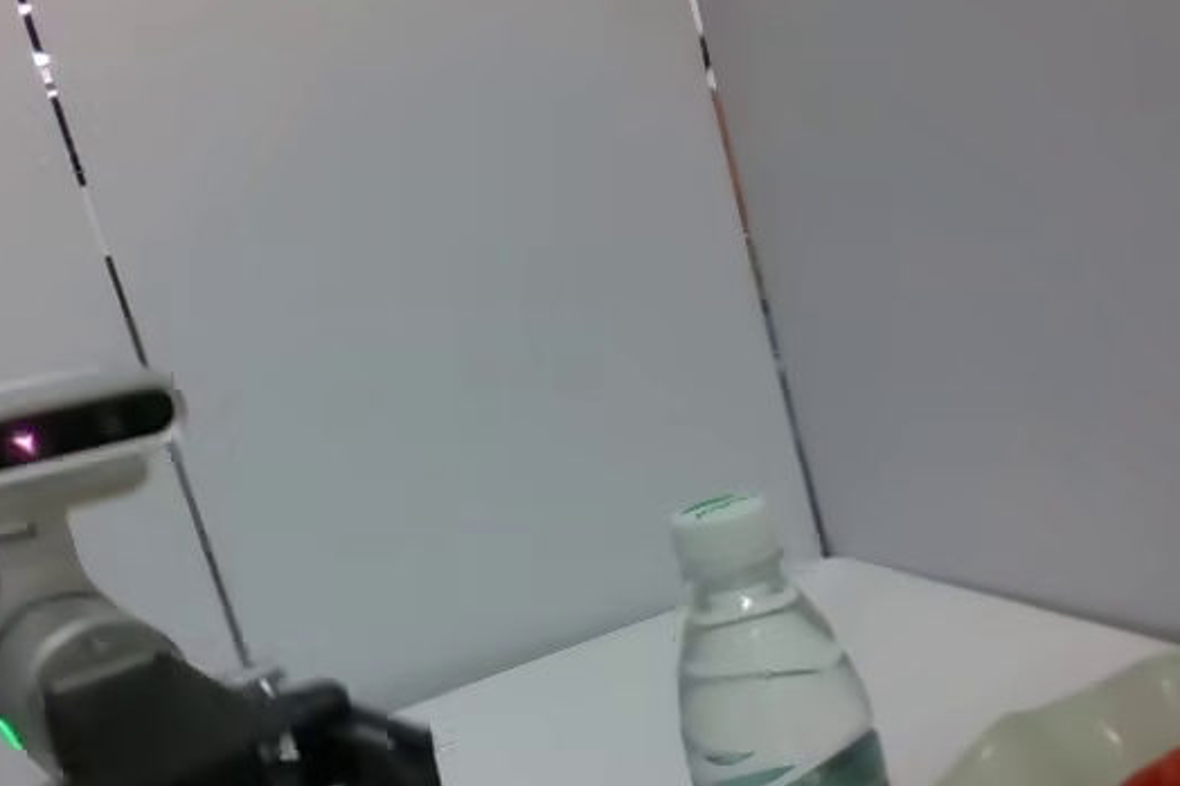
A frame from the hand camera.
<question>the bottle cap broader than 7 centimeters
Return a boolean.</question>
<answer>False</answer>
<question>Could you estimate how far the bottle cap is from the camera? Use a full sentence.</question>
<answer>In camera coordinates, the bottle cap has a depth of 40.7 centimeters.</answer>
